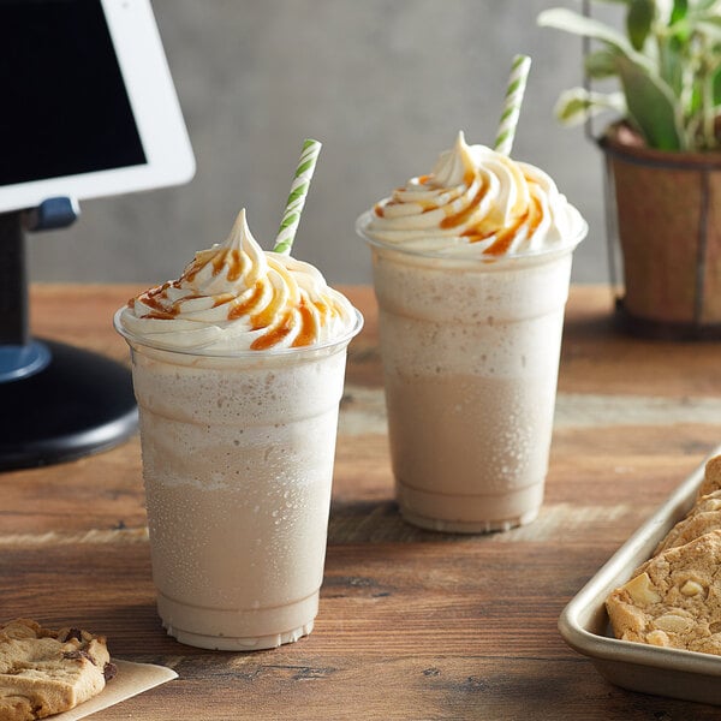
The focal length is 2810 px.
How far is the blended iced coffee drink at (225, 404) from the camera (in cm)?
104.4
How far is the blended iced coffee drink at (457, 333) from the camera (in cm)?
114.5
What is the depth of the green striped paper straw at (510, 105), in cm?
114.9
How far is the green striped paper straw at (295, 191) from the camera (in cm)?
106.2
